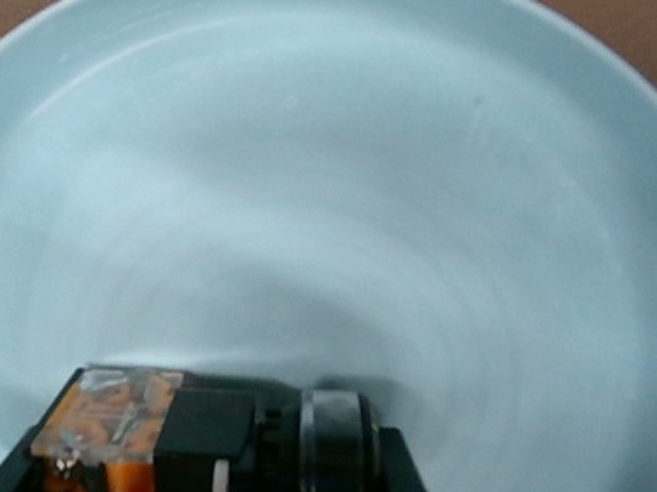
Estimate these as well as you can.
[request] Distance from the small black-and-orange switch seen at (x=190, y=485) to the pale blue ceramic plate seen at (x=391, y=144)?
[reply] 75 millimeters
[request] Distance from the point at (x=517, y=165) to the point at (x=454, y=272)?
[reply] 25 millimeters
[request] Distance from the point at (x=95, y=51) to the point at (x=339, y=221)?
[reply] 59 millimeters
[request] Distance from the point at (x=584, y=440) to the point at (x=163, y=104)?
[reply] 112 millimeters
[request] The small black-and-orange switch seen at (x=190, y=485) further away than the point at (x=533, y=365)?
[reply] no
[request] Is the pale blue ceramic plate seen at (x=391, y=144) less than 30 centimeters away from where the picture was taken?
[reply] yes
